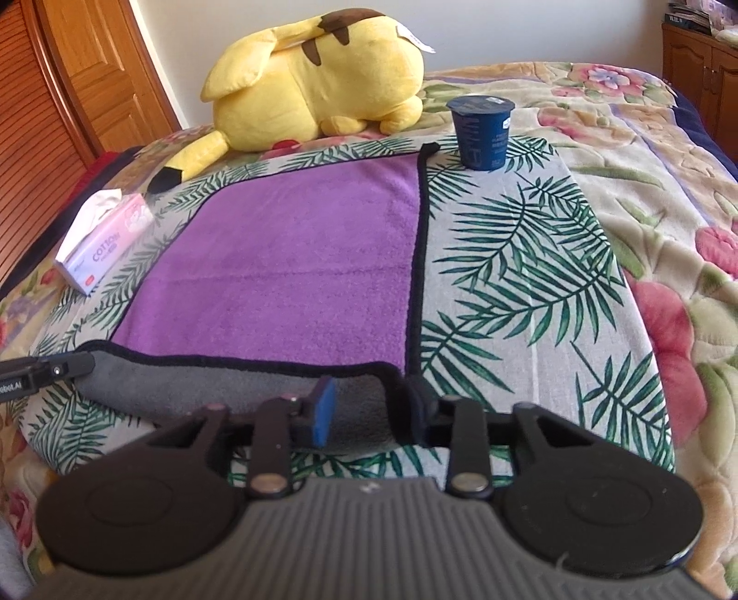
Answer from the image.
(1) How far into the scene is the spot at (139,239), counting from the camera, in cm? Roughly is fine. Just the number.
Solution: 38
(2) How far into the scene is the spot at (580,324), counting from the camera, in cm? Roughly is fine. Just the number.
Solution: 17
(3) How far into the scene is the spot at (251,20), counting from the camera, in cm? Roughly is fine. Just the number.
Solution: 105
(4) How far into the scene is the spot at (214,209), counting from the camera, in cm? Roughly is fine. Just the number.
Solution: 36
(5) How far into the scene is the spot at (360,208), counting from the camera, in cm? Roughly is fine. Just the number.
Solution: 29
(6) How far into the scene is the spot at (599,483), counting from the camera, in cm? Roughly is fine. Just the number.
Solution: 5
